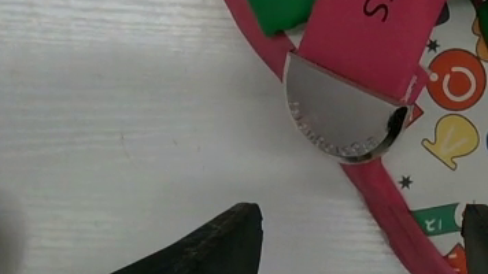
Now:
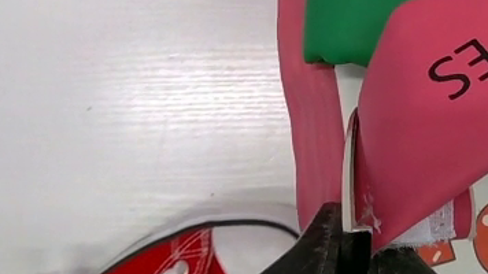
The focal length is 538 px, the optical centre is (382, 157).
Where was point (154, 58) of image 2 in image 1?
out of view
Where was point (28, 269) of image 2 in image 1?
out of view
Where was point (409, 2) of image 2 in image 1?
moved
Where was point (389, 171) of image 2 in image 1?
moved
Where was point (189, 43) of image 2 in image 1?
out of view
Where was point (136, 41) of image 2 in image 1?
out of view
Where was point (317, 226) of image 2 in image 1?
on the gripper
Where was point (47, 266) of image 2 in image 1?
out of view
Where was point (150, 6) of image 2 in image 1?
out of view
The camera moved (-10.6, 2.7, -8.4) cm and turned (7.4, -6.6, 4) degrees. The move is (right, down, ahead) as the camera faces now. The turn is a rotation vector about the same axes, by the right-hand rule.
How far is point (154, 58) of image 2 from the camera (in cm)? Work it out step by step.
Same point in image 1: out of view, so can't triangulate
Estimated depth ≈ 31.2 cm
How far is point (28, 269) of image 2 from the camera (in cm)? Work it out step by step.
Same point in image 1: out of view, so can't triangulate
Estimated depth ≈ 30.5 cm
